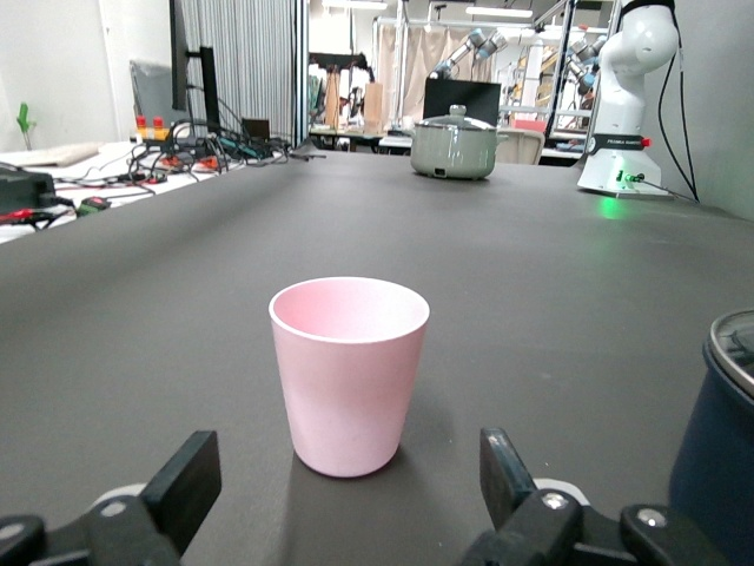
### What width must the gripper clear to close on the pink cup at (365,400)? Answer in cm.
roughly 6.4 centimetres

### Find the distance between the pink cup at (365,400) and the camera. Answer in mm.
roughly 202 millimetres

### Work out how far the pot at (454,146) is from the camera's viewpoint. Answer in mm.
roughly 1237 millimetres

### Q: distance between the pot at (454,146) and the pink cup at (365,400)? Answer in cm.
roughly 114.1 centimetres

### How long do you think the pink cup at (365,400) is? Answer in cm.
roughly 10.1 centimetres

